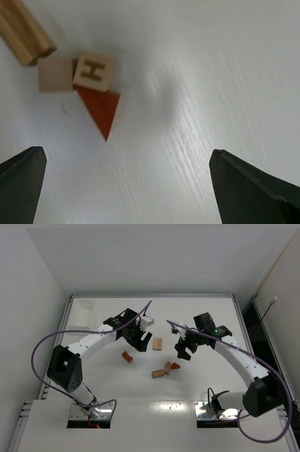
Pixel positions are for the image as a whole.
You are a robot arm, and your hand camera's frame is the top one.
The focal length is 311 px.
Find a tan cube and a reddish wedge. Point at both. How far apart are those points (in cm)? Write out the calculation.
Tan cube: pixel (55, 75), depth ~ 26.5 cm
Reddish wedge: pixel (102, 111), depth ~ 27.0 cm
Offset across the image ~ 5.0 cm
Depth offset = 27.0 - 26.5 = 0.5 cm
Straight-line distance = sqrt(offset across the image**2 + depth offset**2) = sqrt(5.0**2 + 0.5**2) = 5.0 cm
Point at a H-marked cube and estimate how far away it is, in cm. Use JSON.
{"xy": [95, 72], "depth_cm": 26.4}
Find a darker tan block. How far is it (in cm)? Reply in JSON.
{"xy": [18, 27], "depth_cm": 26.0}
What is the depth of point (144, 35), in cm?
28.7
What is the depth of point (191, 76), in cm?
29.2
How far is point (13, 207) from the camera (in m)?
0.114
